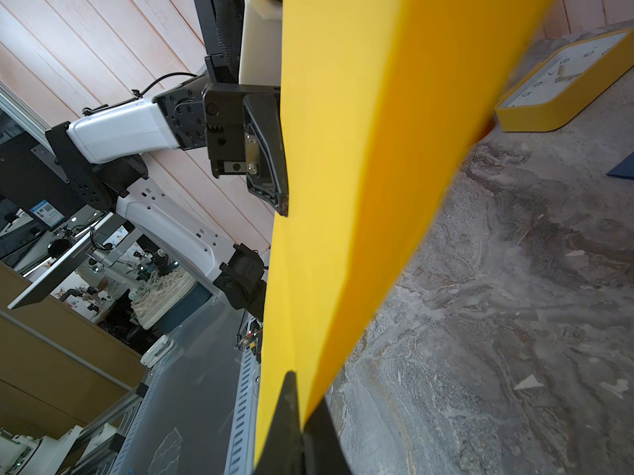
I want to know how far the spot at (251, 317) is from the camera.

~598 mm.

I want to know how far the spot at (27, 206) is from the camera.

~721 mm.

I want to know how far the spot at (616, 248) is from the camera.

~256 mm.

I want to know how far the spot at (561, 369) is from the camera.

~224 mm.

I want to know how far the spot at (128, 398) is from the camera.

~691 mm.

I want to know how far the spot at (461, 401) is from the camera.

~251 mm.

